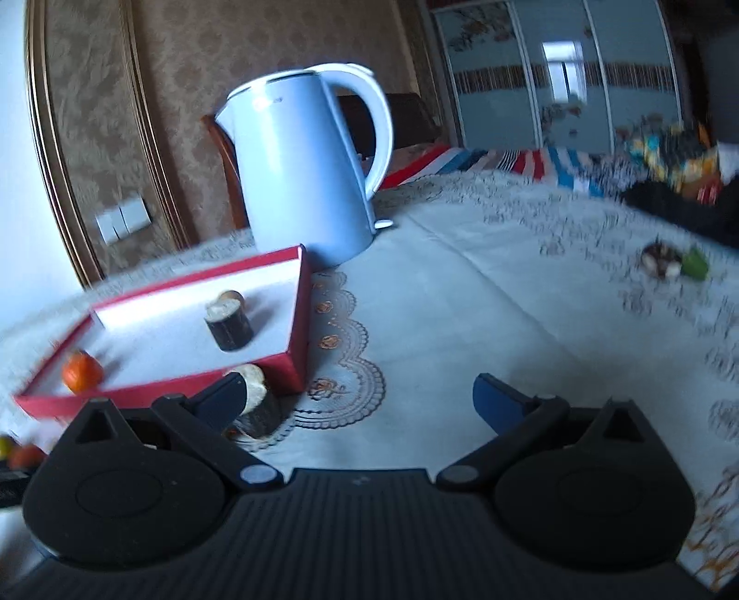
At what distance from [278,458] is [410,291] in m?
0.186

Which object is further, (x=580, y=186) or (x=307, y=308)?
(x=580, y=186)

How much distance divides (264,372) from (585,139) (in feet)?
11.758

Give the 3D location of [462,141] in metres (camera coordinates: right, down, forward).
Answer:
(1.109, -1.607, 3.334)

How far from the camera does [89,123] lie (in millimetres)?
740

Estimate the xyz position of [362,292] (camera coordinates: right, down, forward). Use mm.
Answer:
(3, 1, 324)

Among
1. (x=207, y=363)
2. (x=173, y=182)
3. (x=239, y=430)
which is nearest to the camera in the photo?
(x=239, y=430)

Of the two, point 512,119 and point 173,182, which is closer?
point 173,182

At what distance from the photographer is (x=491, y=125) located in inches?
121.52

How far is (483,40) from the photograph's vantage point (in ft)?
8.570

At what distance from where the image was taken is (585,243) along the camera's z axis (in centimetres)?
30.9

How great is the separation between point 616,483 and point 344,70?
42.7 centimetres

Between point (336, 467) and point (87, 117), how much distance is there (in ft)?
3.955

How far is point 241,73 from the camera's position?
1222 millimetres

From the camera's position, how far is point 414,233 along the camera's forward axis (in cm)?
43.4

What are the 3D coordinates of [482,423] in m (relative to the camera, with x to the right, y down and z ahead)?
(0.066, 0.071, 0.166)

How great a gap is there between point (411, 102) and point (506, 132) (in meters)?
1.411

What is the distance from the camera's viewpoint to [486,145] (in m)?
3.240

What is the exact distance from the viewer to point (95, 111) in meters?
0.747

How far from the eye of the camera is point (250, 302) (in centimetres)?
34.8

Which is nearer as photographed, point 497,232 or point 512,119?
point 497,232

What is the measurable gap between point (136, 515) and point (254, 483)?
0.023 meters

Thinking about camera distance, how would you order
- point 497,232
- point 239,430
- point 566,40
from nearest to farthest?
point 239,430, point 497,232, point 566,40
